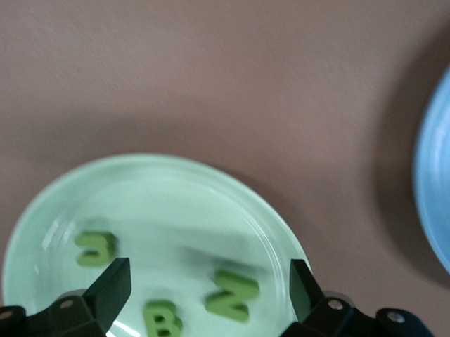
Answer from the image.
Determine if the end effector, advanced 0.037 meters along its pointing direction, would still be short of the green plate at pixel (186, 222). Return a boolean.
False
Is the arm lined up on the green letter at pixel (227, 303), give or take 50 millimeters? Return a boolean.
True
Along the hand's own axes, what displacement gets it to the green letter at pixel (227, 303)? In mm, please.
right: 10; down: 28; forward: 15
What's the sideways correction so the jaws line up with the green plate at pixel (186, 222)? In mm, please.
left: 16
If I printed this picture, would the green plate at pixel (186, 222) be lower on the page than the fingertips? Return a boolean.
False
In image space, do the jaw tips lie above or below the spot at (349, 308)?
Above
